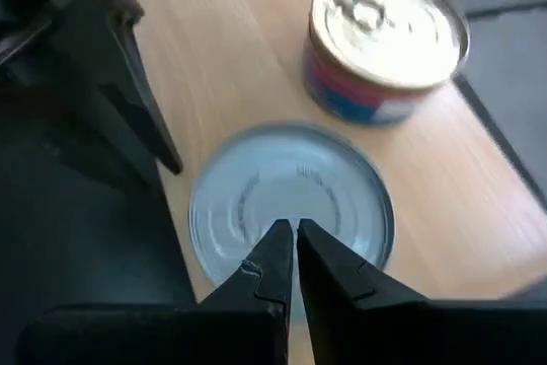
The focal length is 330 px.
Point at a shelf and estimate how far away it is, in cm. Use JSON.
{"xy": [249, 70], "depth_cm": 20.4}
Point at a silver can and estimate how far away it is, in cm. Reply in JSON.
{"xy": [291, 207], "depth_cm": 13.7}
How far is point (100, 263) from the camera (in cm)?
16.0
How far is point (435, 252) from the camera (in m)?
0.17
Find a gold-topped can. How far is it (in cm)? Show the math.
Position in the image: (390, 46)
Opposite edges: (305, 62), (463, 62)
Size in the image = 463 - 305 = 158 px
True size ≈ 8.1 cm
Depth = focal length · true size / size in the image = 330 · 8.1 / 158 = 16.9 cm
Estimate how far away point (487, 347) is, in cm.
3.6
